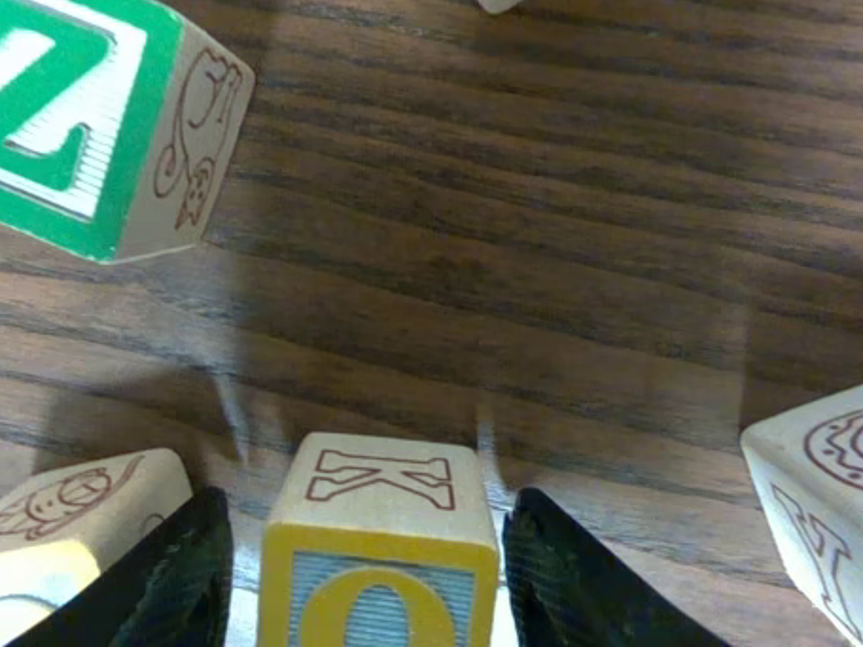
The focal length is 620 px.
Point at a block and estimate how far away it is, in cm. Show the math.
Location: (381, 559)
Edges: (265, 538), (496, 546)
Apparent span = √((496 − 265)² + (546 − 538)²) = 231 px
Actual span ≈ 2.8 cm
Depth = focal length × actual span / apparent span = 620 × 2.8 / 231 = 7.5 cm
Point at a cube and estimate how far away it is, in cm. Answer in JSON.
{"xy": [78, 97], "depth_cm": 6.8}
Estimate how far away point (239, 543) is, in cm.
11.0
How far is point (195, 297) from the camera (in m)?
0.103
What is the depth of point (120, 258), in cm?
7.4
